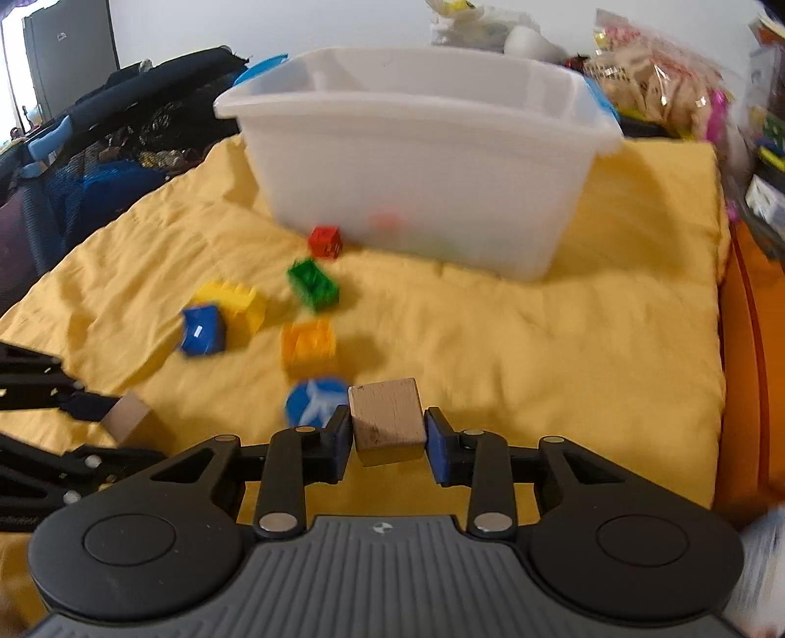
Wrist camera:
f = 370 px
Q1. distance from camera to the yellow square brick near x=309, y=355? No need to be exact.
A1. 200 millimeters.

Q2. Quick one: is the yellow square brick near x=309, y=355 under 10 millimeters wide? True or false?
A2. False.

